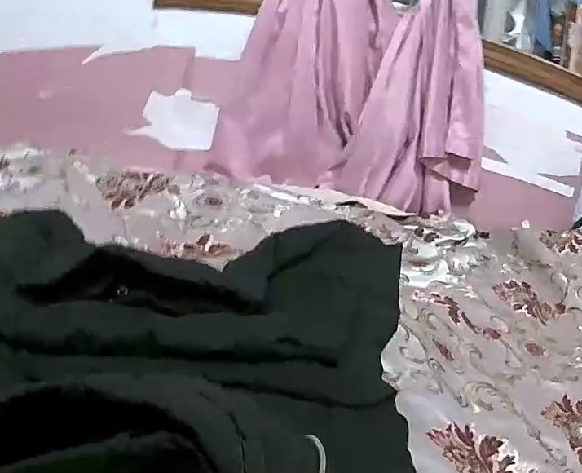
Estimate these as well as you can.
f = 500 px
jacket in frame = True
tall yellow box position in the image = Not in this picture
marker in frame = False
